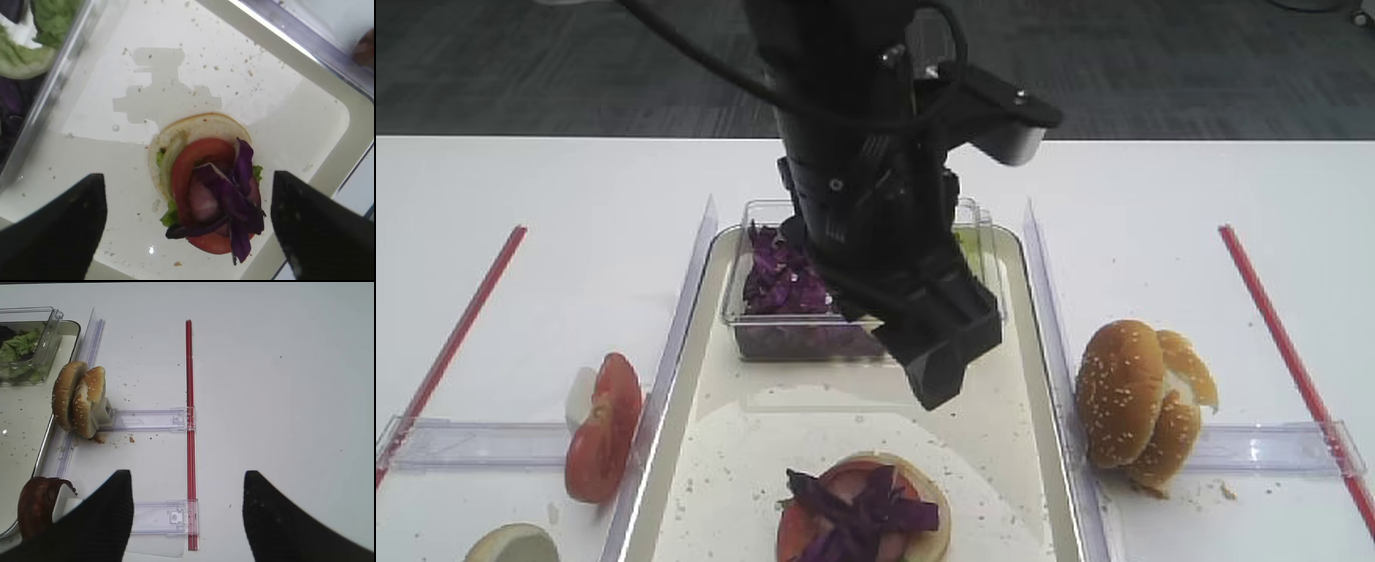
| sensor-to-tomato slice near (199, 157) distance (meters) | 0.217 |
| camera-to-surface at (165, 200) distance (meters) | 0.253 |
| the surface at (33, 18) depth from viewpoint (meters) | 0.202 |
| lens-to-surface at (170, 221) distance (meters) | 0.221 |
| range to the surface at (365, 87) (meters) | 0.226 |
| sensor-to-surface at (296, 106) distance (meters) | 0.242 |
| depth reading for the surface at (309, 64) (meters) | 0.221 |
